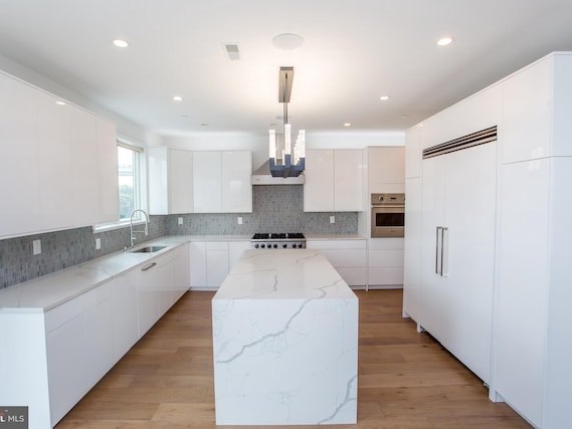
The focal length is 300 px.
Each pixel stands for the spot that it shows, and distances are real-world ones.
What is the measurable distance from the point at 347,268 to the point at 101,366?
135 inches

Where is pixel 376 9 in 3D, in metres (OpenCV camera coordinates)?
(0.51, -1.17, 1.71)

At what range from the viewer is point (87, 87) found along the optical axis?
111 inches

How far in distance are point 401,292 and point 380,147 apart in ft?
7.52

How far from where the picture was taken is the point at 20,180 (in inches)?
71.9

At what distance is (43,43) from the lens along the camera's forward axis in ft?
6.56

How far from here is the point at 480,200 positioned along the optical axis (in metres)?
2.28

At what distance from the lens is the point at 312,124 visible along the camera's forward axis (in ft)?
14.5

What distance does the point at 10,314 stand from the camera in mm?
1715

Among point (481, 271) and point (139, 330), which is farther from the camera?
point (139, 330)

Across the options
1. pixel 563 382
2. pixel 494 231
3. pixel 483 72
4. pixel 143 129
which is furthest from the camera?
pixel 143 129

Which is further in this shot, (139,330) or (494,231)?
(139,330)

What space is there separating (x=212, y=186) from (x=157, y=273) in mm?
1840

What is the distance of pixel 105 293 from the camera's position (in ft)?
7.78

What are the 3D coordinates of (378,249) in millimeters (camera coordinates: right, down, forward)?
(1457, 556, 4732)

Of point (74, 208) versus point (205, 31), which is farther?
point (74, 208)

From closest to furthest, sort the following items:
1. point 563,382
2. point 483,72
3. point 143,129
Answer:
1. point 563,382
2. point 483,72
3. point 143,129

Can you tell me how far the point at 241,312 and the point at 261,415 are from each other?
69cm

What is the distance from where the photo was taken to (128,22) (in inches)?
70.2

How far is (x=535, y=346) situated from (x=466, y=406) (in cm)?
68

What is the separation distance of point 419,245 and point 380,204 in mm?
1562

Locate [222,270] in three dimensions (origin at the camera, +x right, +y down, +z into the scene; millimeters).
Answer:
(-1001, 887, 4677)

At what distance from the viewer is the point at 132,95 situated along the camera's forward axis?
3.07 meters
